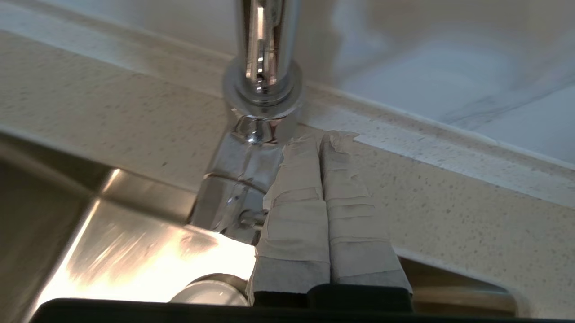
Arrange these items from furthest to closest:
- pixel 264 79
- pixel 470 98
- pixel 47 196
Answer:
pixel 47 196 → pixel 470 98 → pixel 264 79

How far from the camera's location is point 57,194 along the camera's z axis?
375 mm

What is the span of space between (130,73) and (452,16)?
26.5 centimetres

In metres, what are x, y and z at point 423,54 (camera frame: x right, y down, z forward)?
(0.088, -0.071, 0.188)

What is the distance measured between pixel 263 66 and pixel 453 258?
8.98 inches

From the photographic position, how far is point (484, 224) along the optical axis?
0.853 ft

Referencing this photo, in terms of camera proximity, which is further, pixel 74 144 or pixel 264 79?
pixel 74 144

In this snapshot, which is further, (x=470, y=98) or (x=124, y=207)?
(x=124, y=207)

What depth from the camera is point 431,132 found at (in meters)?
0.24

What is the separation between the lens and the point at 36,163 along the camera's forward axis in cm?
31.6

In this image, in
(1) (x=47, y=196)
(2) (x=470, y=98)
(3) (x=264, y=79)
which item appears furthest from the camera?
(1) (x=47, y=196)

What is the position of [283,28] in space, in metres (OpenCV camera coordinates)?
(-0.002, -0.055, 0.119)

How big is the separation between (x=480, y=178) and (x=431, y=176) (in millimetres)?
48

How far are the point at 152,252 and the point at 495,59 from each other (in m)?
0.47

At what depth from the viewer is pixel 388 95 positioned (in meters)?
0.23

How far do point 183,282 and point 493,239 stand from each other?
15.46 inches

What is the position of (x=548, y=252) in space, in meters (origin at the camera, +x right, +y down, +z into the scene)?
(0.232, 0.081, 0.255)

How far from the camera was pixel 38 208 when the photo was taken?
0.36 metres

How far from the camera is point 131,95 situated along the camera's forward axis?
0.865 feet

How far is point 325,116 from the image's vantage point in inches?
9.98

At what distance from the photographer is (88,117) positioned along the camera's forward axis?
0.833ft

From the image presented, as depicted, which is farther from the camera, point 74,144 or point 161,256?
point 161,256

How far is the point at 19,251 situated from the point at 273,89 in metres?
0.41
